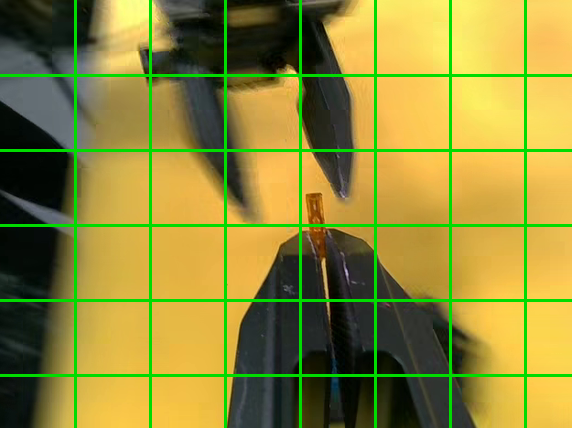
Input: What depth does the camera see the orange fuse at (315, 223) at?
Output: 10.5 cm
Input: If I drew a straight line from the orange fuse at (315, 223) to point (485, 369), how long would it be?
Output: 12.0 cm
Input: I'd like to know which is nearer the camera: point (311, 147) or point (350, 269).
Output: Point (350, 269)
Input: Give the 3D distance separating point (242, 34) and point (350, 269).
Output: 10.4 cm
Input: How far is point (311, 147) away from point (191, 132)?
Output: 5.0 cm
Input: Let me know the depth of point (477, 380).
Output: 16.0 cm
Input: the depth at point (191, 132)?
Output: 12.8 cm
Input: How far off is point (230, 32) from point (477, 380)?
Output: 18.1 cm
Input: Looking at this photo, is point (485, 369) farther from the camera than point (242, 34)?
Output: Yes
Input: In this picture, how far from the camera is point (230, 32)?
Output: 13.1 cm
